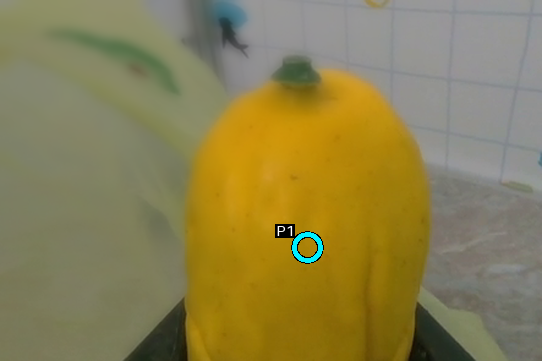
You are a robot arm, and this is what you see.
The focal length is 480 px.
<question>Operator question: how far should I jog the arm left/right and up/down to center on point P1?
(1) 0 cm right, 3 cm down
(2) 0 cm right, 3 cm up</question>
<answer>(2) 0 cm right, 3 cm up</answer>
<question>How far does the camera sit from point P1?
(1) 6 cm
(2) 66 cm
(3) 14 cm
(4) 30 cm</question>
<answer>(1) 6 cm</answer>
